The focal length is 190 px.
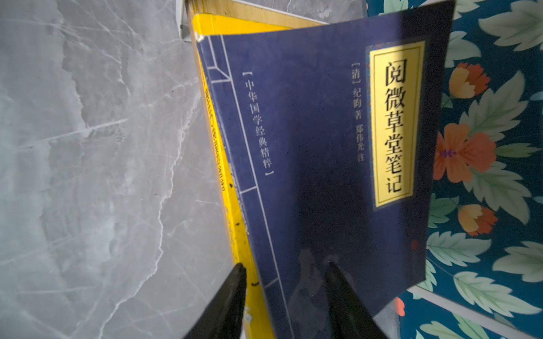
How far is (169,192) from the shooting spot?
142 millimetres

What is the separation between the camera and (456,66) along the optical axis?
228 mm

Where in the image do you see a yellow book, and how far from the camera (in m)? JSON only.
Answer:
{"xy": [229, 26], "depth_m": 0.115}

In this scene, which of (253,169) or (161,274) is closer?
(253,169)

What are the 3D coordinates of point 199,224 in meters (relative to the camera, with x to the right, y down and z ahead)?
(-0.068, 0.046, 0.153)

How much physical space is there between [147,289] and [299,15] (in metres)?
0.27

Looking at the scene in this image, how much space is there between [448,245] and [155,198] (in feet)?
1.17

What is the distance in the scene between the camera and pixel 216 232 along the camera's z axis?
0.16 meters

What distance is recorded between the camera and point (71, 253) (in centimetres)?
11.5

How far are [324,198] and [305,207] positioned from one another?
14mm

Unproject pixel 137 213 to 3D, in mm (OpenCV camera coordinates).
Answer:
(-101, 32, 132)

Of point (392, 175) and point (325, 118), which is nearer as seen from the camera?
point (325, 118)

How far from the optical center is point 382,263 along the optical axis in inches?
5.60

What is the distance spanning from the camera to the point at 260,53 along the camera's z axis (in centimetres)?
9.3

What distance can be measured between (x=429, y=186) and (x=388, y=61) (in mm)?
93

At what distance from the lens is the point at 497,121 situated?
0.689 ft

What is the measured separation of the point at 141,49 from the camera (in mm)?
133

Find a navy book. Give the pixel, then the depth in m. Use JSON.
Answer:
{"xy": [308, 132], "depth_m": 0.108}

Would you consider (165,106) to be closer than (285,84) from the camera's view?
No
